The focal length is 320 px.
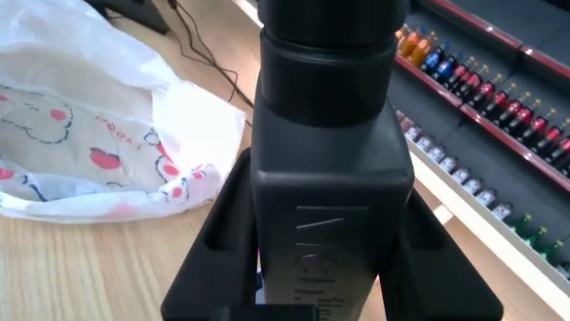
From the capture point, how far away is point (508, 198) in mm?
1699

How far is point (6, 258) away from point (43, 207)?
1.44 inches

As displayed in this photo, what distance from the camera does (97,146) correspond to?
0.33 m

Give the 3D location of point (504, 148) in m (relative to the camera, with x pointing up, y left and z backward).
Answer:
(0.065, -1.215, -1.725)

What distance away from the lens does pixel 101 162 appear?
319mm

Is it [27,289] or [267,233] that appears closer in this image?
[267,233]

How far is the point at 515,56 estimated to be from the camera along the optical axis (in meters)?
1.61

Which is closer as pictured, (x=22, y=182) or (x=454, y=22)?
(x=22, y=182)

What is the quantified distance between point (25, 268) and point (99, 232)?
58 millimetres

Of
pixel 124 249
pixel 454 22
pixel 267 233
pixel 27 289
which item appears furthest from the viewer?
pixel 454 22

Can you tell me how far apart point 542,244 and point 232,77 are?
1.71 m

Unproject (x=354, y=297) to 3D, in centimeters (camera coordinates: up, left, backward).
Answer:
(-4.5, -2.3, -10.3)

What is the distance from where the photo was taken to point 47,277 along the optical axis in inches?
8.19

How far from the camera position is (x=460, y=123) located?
188.2cm

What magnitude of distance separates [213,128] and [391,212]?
0.36 m

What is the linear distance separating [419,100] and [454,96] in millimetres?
274

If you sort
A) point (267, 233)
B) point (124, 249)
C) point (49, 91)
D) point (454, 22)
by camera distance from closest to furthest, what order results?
point (267, 233) < point (124, 249) < point (49, 91) < point (454, 22)

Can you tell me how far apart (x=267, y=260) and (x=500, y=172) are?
6.677ft

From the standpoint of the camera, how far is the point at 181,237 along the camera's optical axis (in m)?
0.30

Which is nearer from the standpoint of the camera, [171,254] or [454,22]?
[171,254]

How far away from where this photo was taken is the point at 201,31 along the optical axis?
2.746ft

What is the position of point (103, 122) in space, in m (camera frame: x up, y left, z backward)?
(0.043, 0.206, -0.364)

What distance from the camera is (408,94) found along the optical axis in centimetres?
209.1
